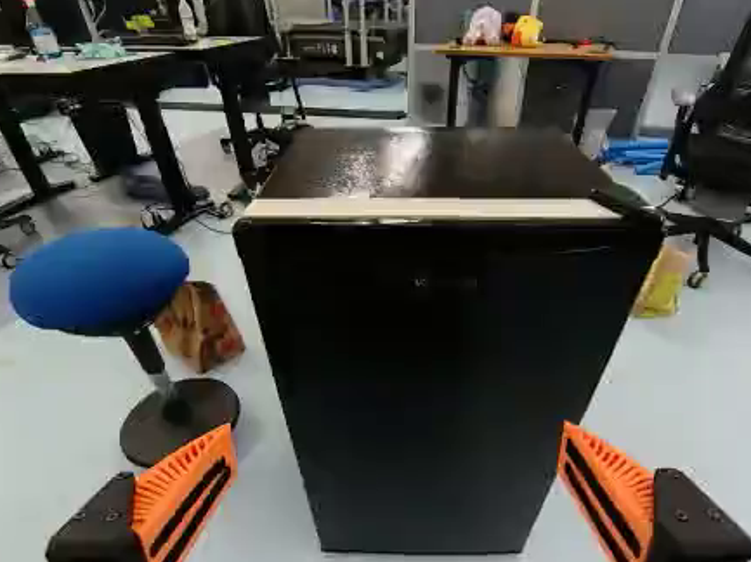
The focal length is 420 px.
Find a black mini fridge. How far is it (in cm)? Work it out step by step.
Location: (418, 389)
Edge pixels: (266, 341), (616, 341)
Span in the image = 616 - 266 = 350 px
Real span: about 44.7 cm
Distance from the camera = focal length * real span / span in the image = 420 * 44.7 / 350 = 53.6 cm
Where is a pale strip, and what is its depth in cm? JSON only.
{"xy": [429, 210], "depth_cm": 47.0}
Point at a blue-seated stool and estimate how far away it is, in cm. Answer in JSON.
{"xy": [97, 281], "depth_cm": 75.3}
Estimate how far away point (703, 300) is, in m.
1.675
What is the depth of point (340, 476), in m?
0.736
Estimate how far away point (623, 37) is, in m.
2.549
